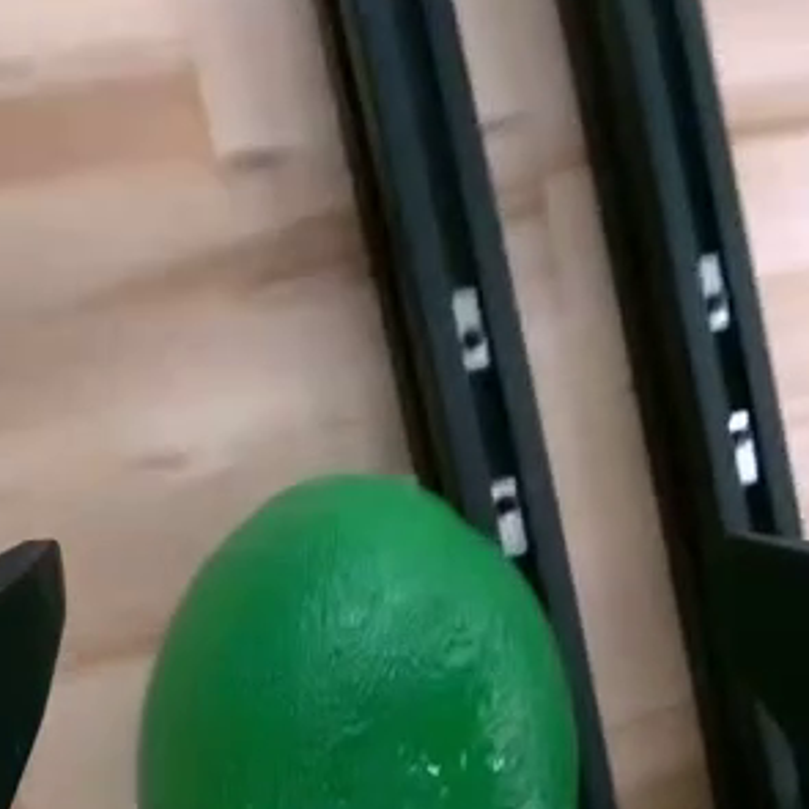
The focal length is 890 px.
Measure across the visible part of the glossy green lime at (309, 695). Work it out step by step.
Actual span ≈ 6.6 cm
Endpoints: (149, 695), (566, 695)
Span in pixels = 566 - 149 = 417 px
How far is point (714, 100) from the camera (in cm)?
19.0
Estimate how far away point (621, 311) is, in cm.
19.7
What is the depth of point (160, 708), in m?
0.140
